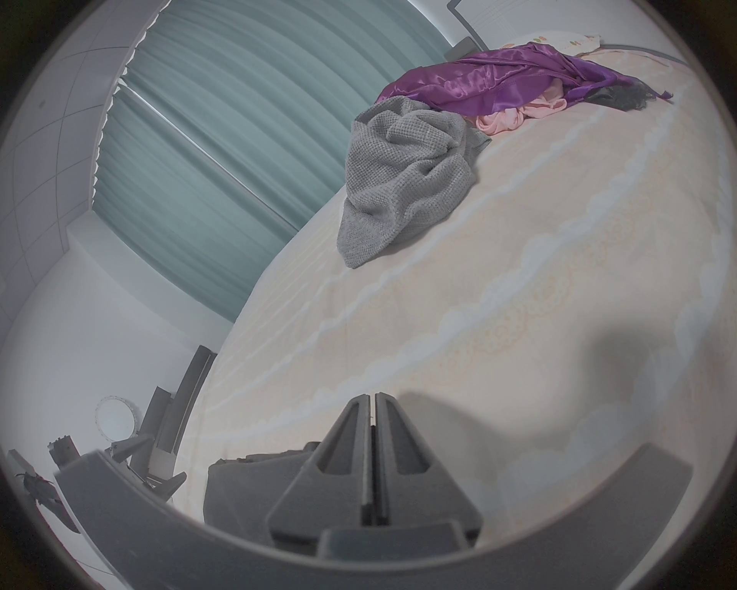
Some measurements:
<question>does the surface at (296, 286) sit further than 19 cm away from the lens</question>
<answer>yes</answer>
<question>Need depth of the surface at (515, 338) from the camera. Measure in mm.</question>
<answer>74</answer>
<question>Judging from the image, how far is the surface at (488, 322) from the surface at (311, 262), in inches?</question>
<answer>14.9</answer>
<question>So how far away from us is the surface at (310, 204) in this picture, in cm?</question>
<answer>135.8</answer>
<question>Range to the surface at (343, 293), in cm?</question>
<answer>21.4</answer>
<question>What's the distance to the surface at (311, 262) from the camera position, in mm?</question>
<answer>410</answer>
